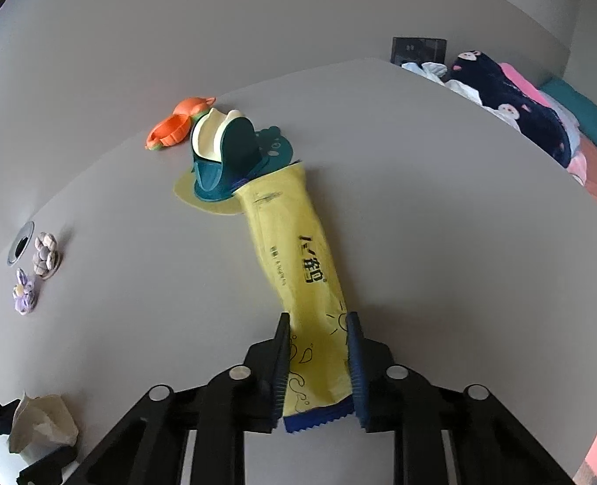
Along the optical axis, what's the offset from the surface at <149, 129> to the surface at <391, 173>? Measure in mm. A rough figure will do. approximately -84 millimeters
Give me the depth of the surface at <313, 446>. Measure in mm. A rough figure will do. approximately 95 millimeters
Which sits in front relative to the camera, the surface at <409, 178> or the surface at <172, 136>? the surface at <409, 178>
